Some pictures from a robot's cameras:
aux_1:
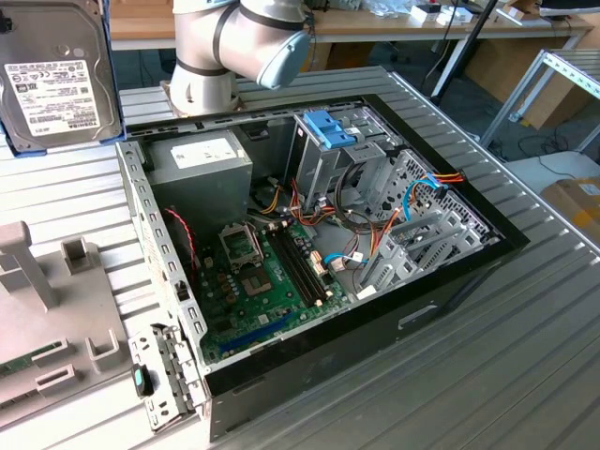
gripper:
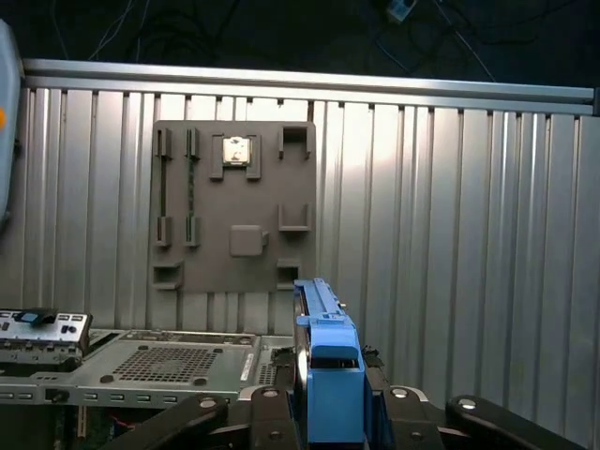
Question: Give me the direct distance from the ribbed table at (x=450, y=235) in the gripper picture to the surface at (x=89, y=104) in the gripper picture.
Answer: 49.7 centimeters.

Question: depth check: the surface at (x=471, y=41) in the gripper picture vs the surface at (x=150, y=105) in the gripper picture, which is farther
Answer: The surface at (x=471, y=41) in the gripper picture.

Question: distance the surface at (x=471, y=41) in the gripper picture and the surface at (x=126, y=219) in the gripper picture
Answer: 134.2 centimeters.

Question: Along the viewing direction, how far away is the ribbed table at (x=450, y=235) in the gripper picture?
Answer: 48.7 centimeters.

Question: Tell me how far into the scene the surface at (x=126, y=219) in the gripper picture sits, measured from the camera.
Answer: 47.5 centimeters.

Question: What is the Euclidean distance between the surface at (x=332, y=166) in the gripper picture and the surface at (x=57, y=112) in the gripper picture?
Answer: 35.9 centimeters.

